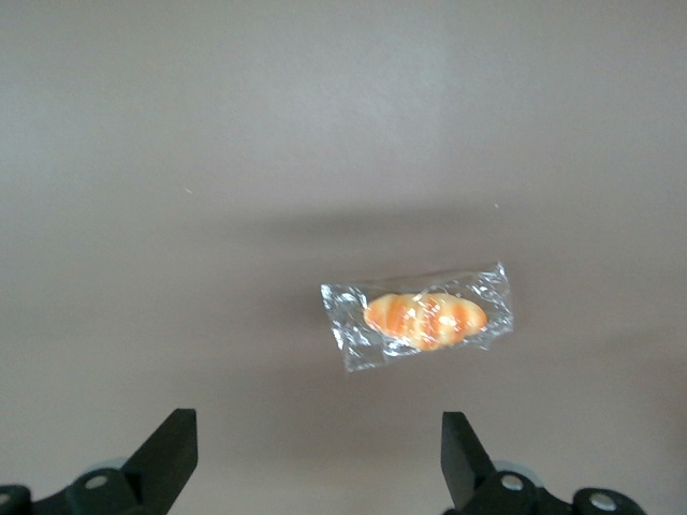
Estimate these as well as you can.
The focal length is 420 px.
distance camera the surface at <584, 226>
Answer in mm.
Approximately 441 mm
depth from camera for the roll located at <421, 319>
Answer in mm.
Approximately 439 mm
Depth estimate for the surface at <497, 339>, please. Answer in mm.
Approximately 477 mm
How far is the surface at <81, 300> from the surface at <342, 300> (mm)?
Approximately 308 mm
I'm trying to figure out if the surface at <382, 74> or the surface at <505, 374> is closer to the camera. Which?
The surface at <382, 74>
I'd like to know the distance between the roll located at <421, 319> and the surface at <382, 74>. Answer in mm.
Approximately 251 mm
